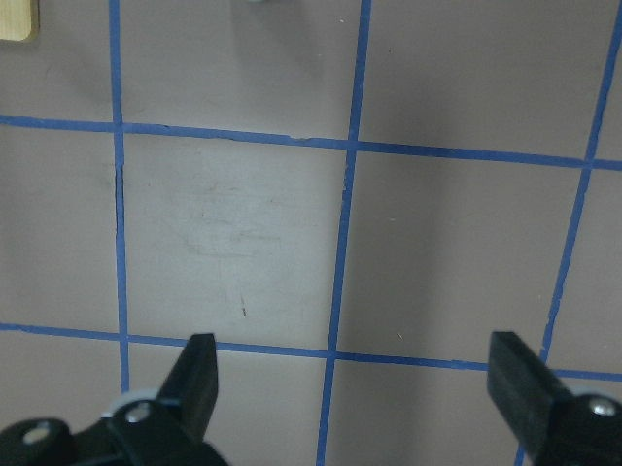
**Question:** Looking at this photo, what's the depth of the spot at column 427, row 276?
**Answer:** 19.4 in

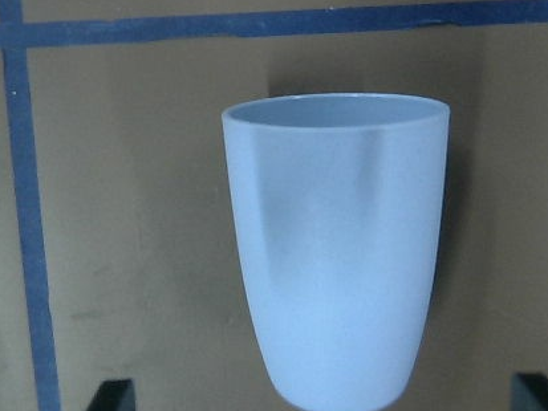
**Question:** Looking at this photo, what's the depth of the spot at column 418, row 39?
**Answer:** 9.8 in

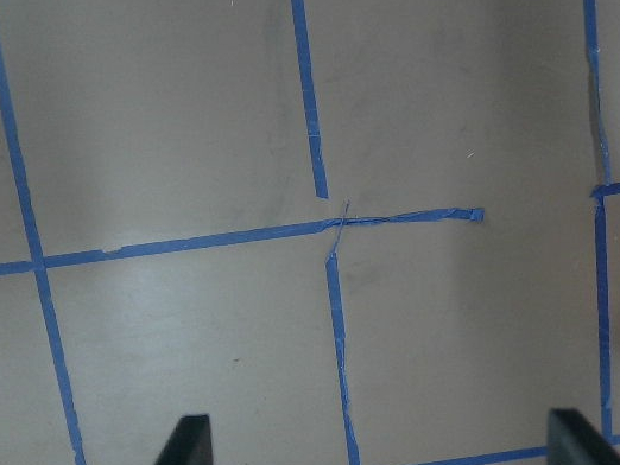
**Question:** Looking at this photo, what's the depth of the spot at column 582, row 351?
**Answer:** 19.3 in

